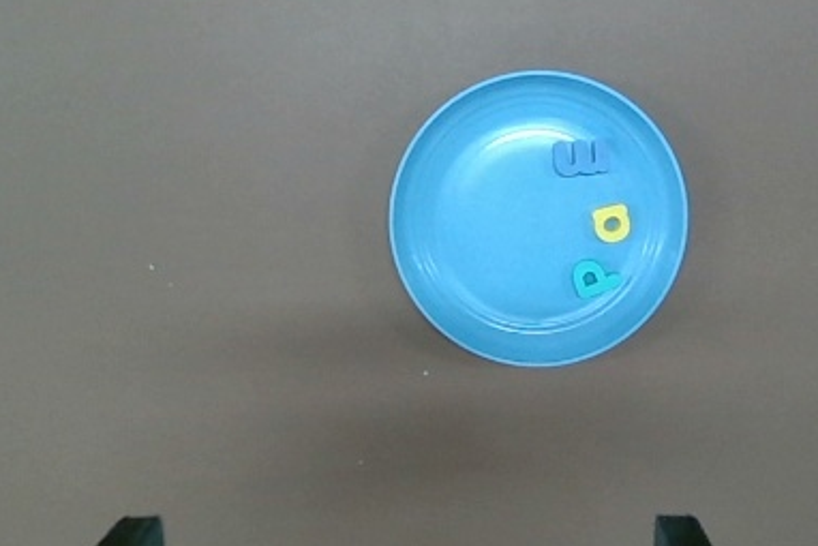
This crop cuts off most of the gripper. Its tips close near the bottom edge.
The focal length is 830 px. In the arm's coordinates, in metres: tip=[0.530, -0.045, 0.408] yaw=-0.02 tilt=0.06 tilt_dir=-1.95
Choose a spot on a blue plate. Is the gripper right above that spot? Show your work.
Blue plate: pixel (470, 215)
Going straight down, the gripper lands at: (462, 227)
Error right in the image ~ 0.005 m
Error up in the image ~ 0.008 m
Image right, in the arm's axes = (cos(yaw), sin(yaw)) = (cos(-0.02), sin(-0.02)) = (1.000, -0.020)
Image up, in the arm's axes = (-sin(yaw), cos(yaw)) = (0.020, 1.000)
Move = error right * image right + error up * image up = 0.005 * (1.000, -0.020) + 0.008 * (0.020, 1.000) = (0.005, 0.008) m
Goal = tip + move = (0.530, -0.045) + (0.005, 0.008) = (0.535, -0.037) m
Length of the move = sqrt(0.005**2 + 0.008**2) = 0.009 m
Lined up (within 0.02 m)? 0.009 < 0.02, so yes
